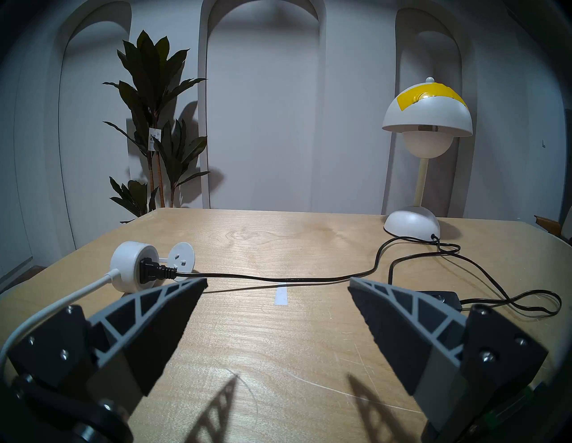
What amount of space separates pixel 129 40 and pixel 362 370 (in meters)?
1.930

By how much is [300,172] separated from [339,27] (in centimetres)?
100.8

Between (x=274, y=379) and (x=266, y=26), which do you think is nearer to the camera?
(x=274, y=379)

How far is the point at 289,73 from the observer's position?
144.0 centimetres

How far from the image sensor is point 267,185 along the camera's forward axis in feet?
5.423

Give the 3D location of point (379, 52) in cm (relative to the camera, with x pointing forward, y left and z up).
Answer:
(128.6, -65.2, 113.1)

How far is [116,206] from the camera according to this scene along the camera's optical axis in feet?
5.155

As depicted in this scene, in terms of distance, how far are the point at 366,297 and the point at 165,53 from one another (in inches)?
54.53

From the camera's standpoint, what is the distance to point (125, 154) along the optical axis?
1.466 m

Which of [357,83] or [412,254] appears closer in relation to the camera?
[412,254]

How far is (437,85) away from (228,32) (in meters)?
1.607

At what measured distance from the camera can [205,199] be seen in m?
1.544

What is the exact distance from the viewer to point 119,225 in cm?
161.5

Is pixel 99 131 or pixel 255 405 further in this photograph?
pixel 99 131

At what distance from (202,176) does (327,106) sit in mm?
956

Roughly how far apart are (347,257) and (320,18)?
5.749 feet

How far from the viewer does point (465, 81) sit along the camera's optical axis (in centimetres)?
150.2

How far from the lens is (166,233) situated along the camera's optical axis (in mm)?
419

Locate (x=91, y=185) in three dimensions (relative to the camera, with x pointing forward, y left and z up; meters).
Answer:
(1.508, 1.522, 0.274)

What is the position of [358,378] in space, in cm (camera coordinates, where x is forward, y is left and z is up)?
(14.9, -5.7, -12.0)

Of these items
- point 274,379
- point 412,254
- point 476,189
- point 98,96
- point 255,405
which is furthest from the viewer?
point 476,189

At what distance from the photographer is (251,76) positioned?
1431 mm

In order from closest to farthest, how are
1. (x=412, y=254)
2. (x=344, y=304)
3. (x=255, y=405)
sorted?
(x=255, y=405) < (x=344, y=304) < (x=412, y=254)
